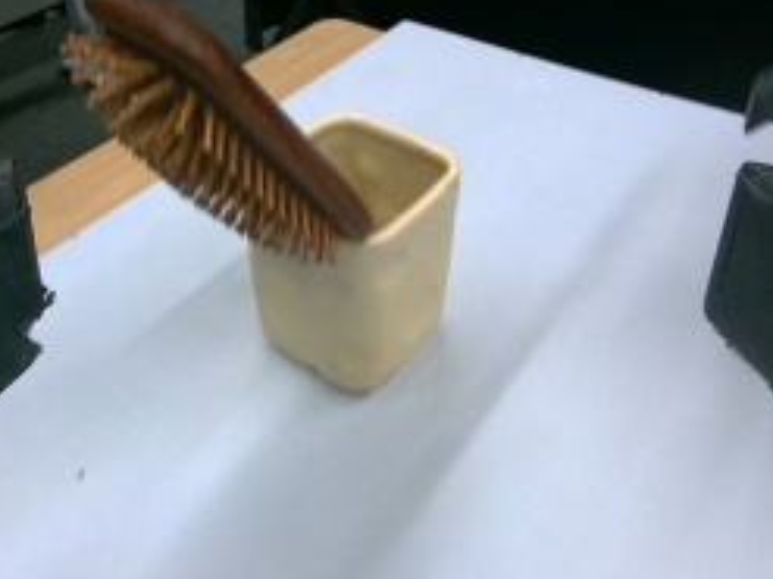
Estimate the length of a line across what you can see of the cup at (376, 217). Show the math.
True size ≈ 12.6 cm
Opposite edges: (305, 364), (415, 139)
Size in pixels = √((415 − 305)² + (364 − 139)²) = 250 px
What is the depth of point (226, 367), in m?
0.36
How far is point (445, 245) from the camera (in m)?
0.33
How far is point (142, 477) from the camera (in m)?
0.32
